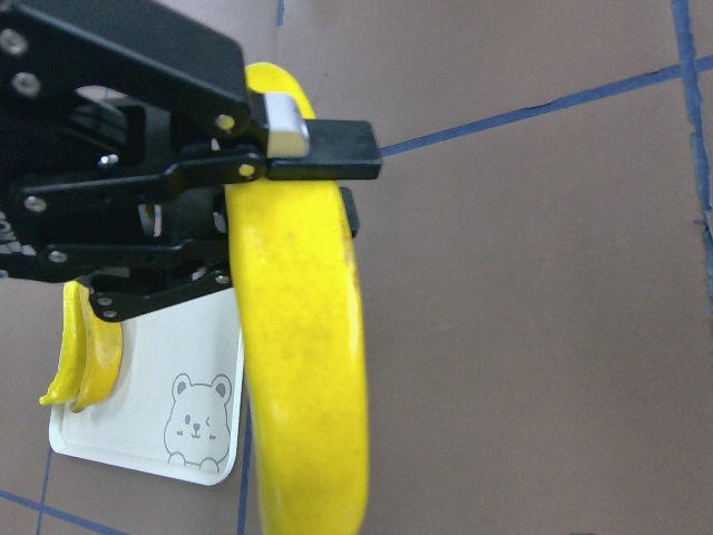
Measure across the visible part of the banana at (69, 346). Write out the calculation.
True span ~ 14.1 cm
Edges: (57, 402), (80, 300)
Apparent span = sqrt((80 - 57)**2 + (402 - 300)**2) = 105 px
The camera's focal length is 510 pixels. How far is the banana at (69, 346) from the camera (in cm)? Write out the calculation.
Depth = focal length * true span / apparent span = 510 * 14.1 / 105 = 68.5 cm
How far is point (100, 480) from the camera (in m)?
0.643
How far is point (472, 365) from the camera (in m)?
0.395
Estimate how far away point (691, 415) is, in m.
0.309
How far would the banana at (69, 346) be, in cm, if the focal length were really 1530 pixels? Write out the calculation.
Depth = focal length * true span / apparent span = 1530 * 14.1 / 105 = 205.5 cm
